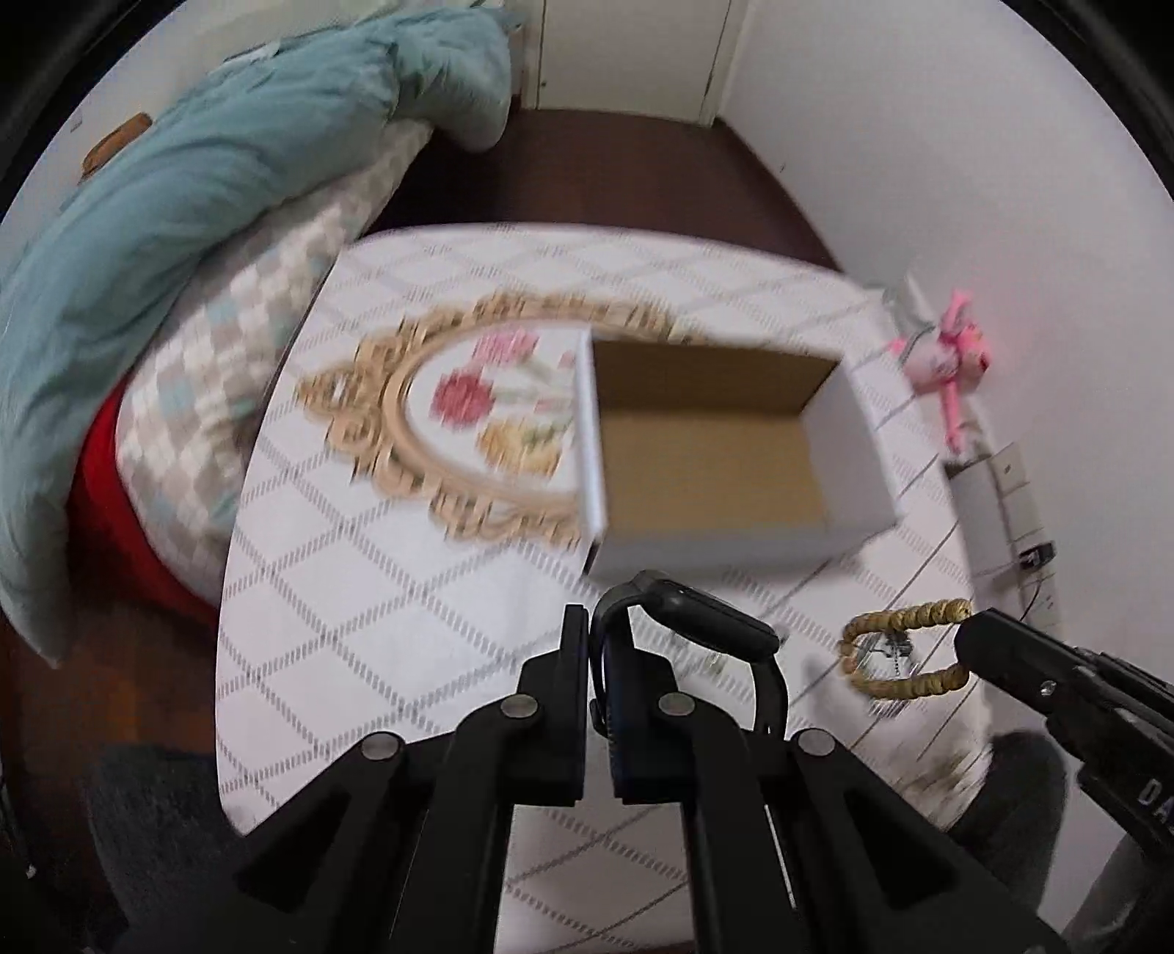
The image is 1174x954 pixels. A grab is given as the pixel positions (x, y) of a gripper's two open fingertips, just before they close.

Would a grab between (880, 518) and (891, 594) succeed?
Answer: No

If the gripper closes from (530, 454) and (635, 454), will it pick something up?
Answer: Yes

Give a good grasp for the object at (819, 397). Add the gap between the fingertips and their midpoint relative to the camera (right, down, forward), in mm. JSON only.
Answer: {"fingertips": [[750, 506], [755, 593]], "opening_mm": 49, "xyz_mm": [85, 26, 225]}

